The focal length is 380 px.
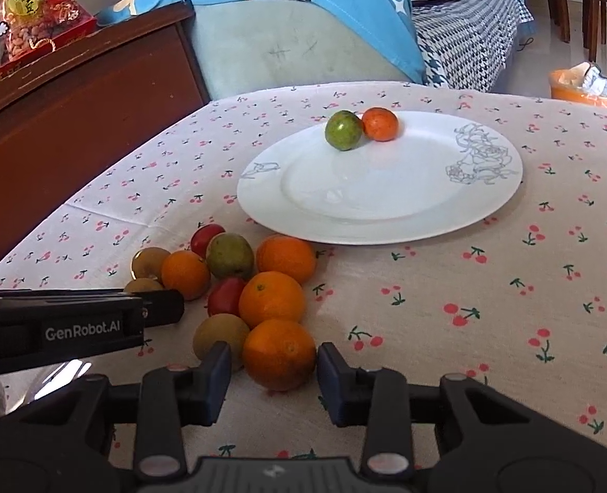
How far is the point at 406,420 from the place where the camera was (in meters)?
0.070

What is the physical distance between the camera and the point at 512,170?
0.737ft

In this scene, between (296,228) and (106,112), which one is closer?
(296,228)

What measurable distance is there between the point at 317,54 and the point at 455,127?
232 millimetres

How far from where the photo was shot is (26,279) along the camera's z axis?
11.42 inches

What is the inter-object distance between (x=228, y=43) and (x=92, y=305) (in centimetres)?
49.6

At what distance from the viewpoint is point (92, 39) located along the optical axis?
374 mm

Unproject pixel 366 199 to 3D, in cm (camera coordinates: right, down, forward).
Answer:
(4.2, -3.1, 25.7)

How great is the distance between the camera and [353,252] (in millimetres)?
223

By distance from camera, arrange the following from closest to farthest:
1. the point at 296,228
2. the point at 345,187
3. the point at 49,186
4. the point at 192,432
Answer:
the point at 192,432
the point at 296,228
the point at 345,187
the point at 49,186

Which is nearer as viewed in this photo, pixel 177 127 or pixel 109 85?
pixel 109 85

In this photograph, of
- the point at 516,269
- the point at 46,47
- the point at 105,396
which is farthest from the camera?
the point at 46,47

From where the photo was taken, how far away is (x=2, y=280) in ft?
0.975

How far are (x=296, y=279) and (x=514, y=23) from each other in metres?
1.686

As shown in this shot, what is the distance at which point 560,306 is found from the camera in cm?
15.9

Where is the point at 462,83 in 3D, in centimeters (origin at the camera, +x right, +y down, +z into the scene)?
(29.9, -30.4, 63.7)

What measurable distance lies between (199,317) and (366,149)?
0.193 metres

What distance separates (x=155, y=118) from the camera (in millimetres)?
498

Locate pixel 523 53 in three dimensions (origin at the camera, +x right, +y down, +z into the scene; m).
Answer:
(1.190, -1.030, 1.648)

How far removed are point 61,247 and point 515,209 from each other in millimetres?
376

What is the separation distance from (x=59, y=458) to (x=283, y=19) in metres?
0.504

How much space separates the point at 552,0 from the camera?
1.933 metres

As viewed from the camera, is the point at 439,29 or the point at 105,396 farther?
the point at 439,29
